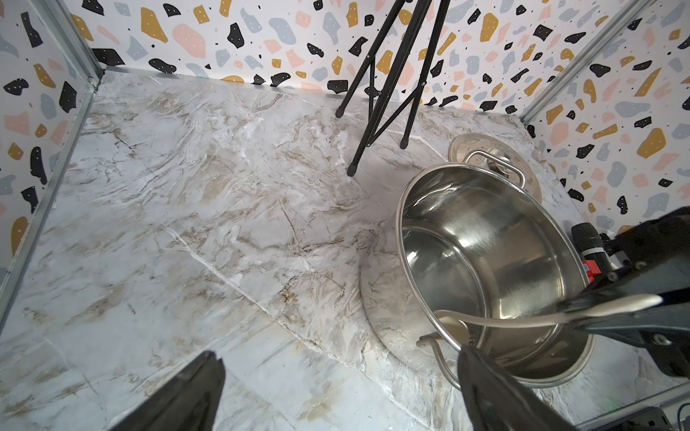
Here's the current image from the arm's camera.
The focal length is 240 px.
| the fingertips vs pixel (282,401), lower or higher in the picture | Higher |
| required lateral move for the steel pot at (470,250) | Right |
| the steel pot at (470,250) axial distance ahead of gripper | 327 millimetres |
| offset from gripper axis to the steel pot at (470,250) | Right: 248 millimetres / down: 161 millimetres |
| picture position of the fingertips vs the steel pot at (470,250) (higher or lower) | Lower |
